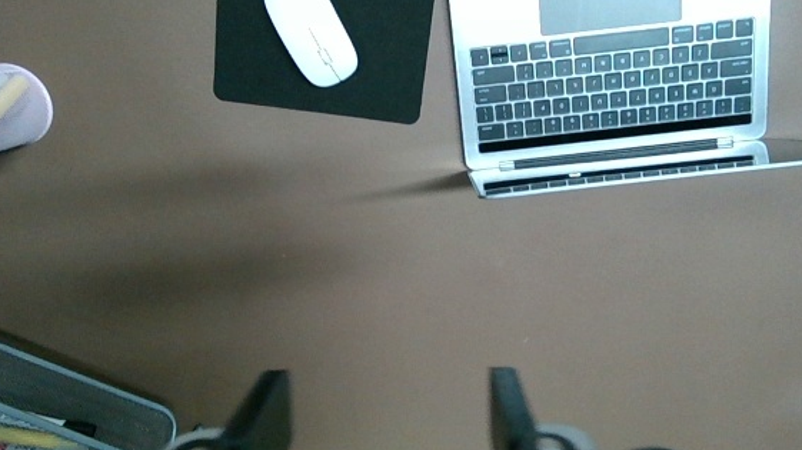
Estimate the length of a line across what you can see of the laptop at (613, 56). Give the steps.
Actual size ~ 30.3 cm
Edges: (456, 75), (768, 39)
Apparent size = sqrt((768 - 456)**2 + (75 - 39)**2) = 314 px
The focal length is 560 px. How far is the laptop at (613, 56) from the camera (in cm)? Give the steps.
Depth = focal length * actual size / apparent size = 560 * 30.3 / 314 = 54.0 cm
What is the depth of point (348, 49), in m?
0.52
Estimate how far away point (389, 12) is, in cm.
52.9
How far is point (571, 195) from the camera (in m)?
0.57
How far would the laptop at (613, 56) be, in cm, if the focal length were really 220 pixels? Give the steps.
Depth = focal length * actual size / apparent size = 220 * 30.3 / 314 = 21.2 cm
